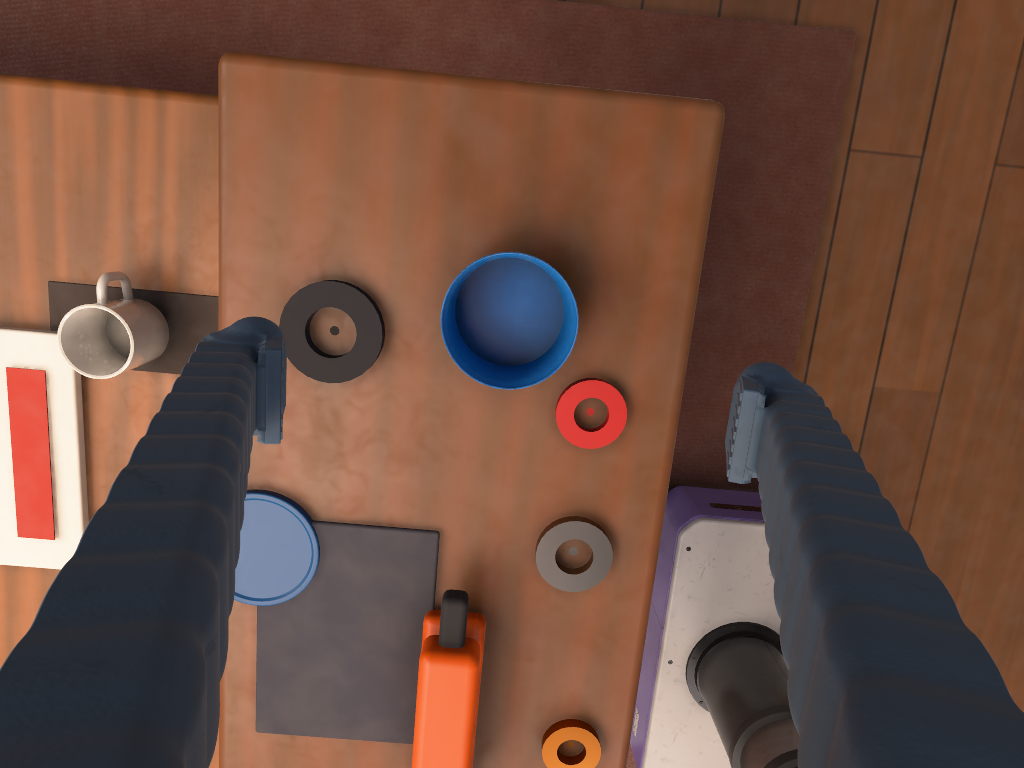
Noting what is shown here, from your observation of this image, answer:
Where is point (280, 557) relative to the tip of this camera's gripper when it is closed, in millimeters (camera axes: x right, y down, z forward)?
(-204, 150, 305)

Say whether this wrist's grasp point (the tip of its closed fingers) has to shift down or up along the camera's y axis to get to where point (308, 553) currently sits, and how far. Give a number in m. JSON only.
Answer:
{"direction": "down", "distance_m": 0.146}

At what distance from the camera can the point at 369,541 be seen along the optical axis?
60.6 centimetres

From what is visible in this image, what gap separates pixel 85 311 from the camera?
83.2cm

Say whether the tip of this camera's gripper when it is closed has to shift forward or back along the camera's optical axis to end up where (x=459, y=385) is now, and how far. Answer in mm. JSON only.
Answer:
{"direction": "forward", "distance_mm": 279}

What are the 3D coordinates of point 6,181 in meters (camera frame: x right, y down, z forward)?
(-0.640, -0.256, 0.869)

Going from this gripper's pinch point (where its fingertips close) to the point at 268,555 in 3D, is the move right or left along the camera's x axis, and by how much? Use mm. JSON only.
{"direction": "left", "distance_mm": 215}

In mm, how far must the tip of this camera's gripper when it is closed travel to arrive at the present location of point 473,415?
287

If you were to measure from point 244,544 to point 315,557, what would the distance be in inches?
2.49

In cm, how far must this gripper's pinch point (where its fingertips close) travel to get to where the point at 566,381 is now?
28.2

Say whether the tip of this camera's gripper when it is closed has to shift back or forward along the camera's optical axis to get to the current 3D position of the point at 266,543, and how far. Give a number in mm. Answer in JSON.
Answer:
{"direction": "forward", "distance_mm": 302}

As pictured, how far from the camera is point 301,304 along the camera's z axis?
55.3 centimetres

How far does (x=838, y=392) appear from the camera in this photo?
138.9 cm

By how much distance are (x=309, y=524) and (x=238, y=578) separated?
0.085 metres

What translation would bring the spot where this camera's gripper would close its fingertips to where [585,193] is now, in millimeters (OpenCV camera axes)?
(60, -156, 245)

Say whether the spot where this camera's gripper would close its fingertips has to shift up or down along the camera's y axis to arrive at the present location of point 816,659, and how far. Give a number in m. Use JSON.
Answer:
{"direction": "down", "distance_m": 0.042}

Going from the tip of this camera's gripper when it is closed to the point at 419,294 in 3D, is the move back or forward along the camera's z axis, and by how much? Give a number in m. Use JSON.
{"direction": "forward", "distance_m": 0.262}

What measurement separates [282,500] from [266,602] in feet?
0.327

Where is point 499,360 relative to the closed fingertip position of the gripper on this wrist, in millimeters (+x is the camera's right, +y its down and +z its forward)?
(-10, -23, 272)

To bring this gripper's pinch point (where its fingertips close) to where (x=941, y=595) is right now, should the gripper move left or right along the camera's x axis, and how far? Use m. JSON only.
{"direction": "right", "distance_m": 0.073}
